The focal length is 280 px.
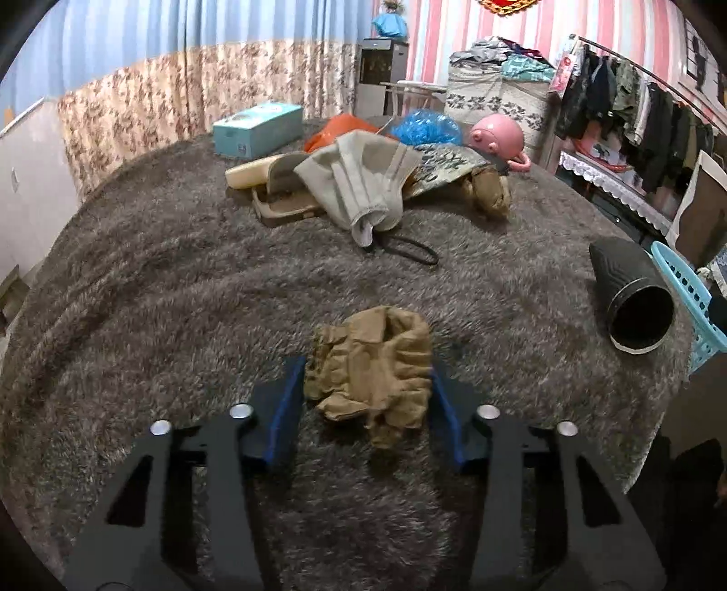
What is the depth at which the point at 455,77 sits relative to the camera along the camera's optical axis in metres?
1.579

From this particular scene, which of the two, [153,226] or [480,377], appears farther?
[153,226]

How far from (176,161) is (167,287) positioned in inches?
10.17

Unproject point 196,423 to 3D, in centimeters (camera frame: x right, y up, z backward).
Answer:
(-7.1, -5.7, -9.5)

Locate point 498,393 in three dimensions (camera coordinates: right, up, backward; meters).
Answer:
(0.061, -0.047, -0.110)

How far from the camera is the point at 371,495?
8.1 cm

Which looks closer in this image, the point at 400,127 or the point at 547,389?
the point at 547,389

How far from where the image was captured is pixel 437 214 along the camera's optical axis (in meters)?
0.218

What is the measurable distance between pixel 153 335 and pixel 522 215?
316mm

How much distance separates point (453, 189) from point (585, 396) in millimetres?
214

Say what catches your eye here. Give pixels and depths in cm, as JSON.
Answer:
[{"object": "grey shag rug", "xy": [182, 295], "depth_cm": 14.0}]

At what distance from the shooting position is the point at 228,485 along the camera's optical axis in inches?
1.81

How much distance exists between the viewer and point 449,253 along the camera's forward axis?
183 millimetres

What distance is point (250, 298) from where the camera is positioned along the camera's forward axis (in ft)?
0.471

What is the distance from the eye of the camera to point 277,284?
15.3 cm

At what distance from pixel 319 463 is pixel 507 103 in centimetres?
216.8

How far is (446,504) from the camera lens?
0.076 metres

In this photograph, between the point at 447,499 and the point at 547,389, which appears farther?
the point at 547,389
